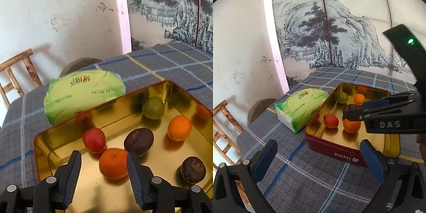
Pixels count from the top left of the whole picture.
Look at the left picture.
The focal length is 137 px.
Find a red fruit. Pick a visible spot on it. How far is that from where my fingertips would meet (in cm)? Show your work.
Where the fingertips would meet: pixel (103, 155), depth: about 12.9 cm
Red fruit: pixel (94, 140), depth: about 17.6 cm
Ahead = object depth - fingertip depth = 17.6 - 12.9 = 4.7 cm
Right of the fingertips: about -1.1 cm
Down from the fingertips: about -0.8 cm
Total distance = sqrt(ahead^2 + right^2 + down^2) = sqrt(4.7^2 + (-1.1)^2 + (-0.8)^2) = 4.9 cm
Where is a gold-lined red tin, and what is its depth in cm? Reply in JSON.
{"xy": [49, 146], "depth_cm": 18.7}
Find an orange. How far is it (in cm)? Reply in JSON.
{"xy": [113, 163], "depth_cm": 14.5}
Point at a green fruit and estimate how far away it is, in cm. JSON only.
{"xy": [153, 108], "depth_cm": 19.8}
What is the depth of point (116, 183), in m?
0.160
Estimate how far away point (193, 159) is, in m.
0.139
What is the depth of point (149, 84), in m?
0.287
